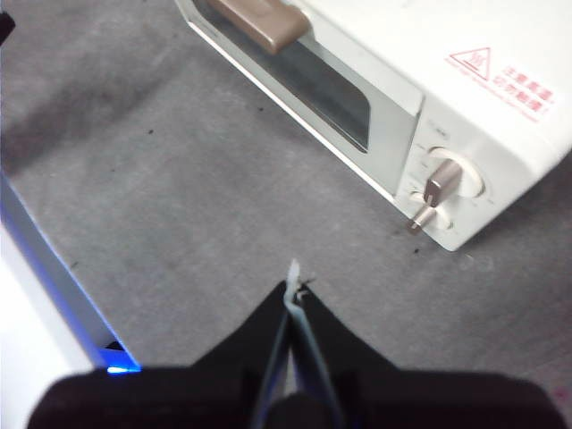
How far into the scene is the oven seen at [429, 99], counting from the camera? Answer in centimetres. ~19.5 centimetres.
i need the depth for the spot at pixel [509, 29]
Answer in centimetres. ~19.4 centimetres.
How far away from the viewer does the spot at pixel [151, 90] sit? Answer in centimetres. ~45.8 centimetres.
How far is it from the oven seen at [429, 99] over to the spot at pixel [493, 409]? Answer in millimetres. ~168 millimetres.
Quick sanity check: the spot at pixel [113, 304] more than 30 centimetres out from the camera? Yep.
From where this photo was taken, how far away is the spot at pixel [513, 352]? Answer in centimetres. ~33.3 centimetres.
